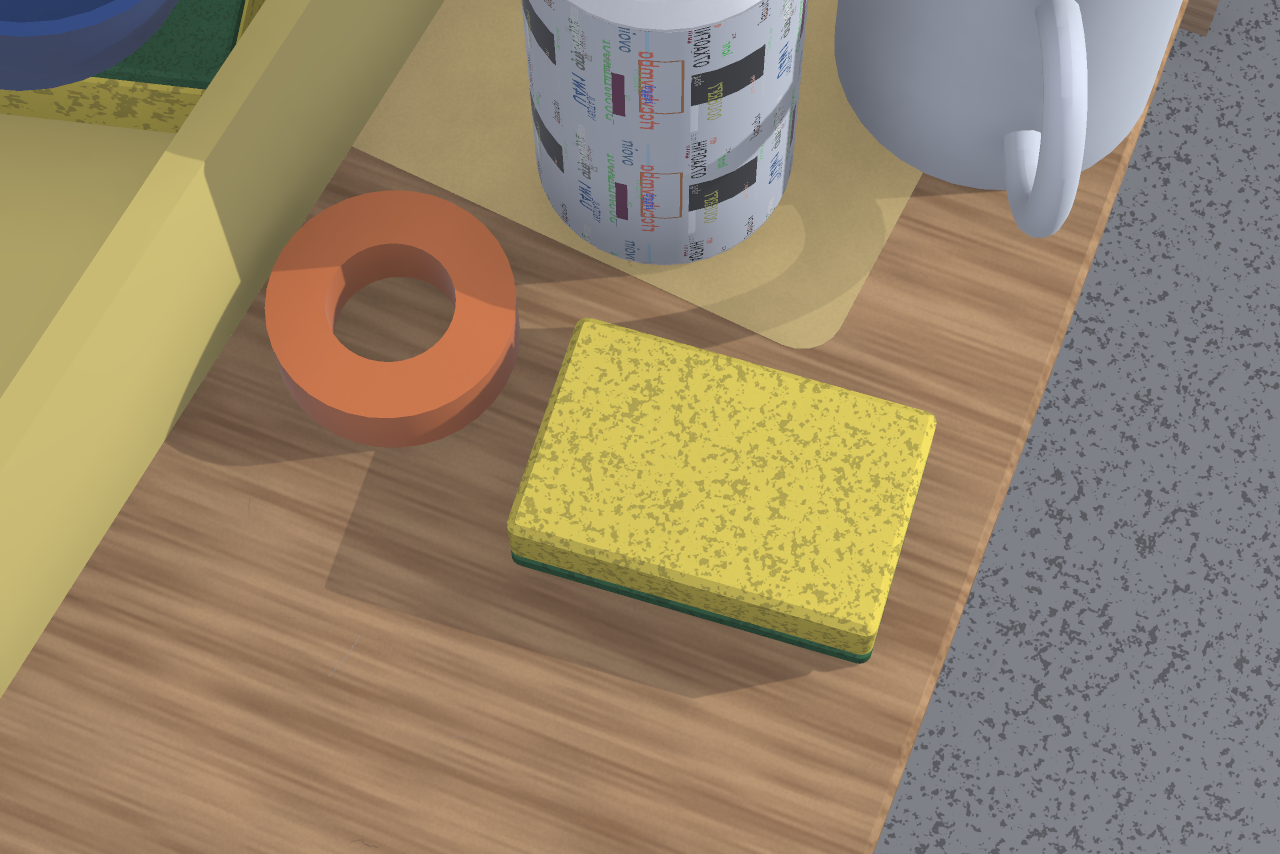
**Question:** Give me the depth of the sponge seen at x=721, y=489. A rough figure will do.
**Answer:** 616 millimetres

**Question:** how much behind point x=913, y=485 is point x=1012, y=492
A rough figure will do.
**Answer:** 904 millimetres

**Question:** Depth reading at the mug seen at x=988, y=88? A rough figure will do.
**Answer:** 627 millimetres

**Question:** Give me the depth of point x=1009, y=8. A rough figure will do.
**Answer:** 593 millimetres

**Question:** How far away from the viewer does point x=265, y=266 sit? A rough figure will do.
**Answer:** 660 millimetres

**Question:** How big is the depth gap between point x=1126, y=473 and point x=507, y=10? A rough figure will do.
**Answer:** 830 millimetres

**Question:** Not the pixel distance, the real one: how far is the sponge seen at x=721, y=489 from the mug seen at x=988, y=88? A rough figure will do.
**Answer:** 116 millimetres

